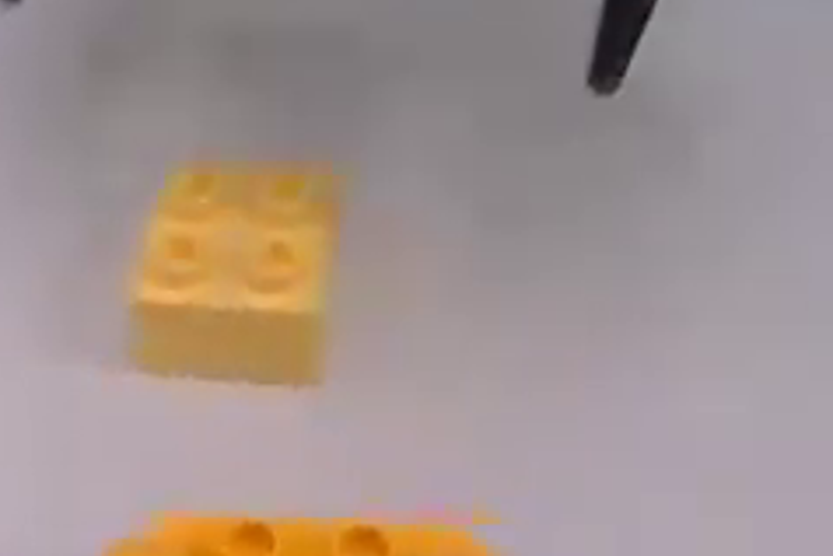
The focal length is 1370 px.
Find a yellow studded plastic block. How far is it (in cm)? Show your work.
Pixel: (236, 260)
Endpoints: (136, 262), (328, 279)
Size in pixels = √((328 - 136)² + (279 - 262)²) = 193 px
Actual size ≈ 3.4 cm
Distance from the camera = focal length · actual size / size in pixels = 1370 · 3.4 / 193 = 24.1 cm
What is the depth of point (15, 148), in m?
0.29
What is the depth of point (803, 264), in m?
0.26
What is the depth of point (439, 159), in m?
0.28
